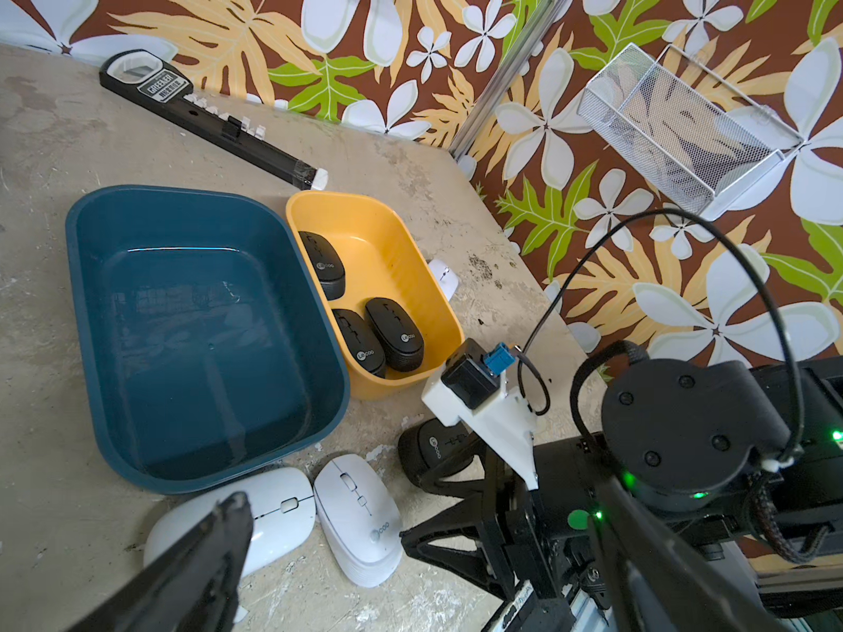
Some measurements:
Query: If something struck the white mice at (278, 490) on its right as seen in the photo, would the white mice move toward the edge or the middle of the frame?
[A] the edge [B] the middle
Result: [A]
Query: If you kept only the pixel columns with index below width / 2, would the blue bin at (218, 385) still be visible?
[A] no [B] yes
Result: [B]
